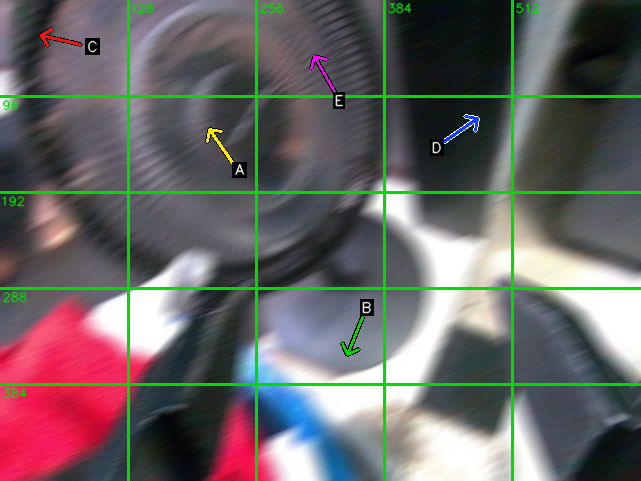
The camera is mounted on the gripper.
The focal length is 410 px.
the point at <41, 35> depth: 11.9 in
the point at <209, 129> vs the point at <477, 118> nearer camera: the point at <209, 129>
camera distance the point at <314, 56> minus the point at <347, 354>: -12.8 in
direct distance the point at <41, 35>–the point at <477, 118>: 17.3 in
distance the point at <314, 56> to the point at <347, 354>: 19.4 in
